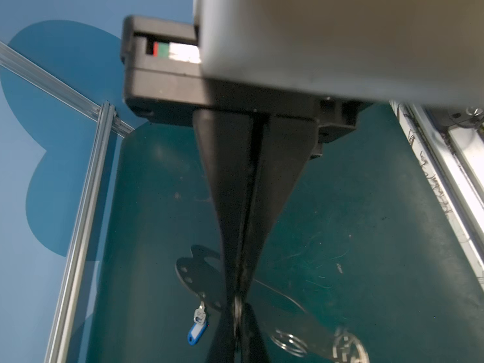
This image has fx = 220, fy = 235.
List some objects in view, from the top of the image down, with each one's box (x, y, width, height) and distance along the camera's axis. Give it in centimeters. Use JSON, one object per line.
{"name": "blue key tag", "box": [187, 301, 21, 44], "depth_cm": 36.2}
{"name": "silver metal ring", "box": [270, 329, 38, 28], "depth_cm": 28.6}

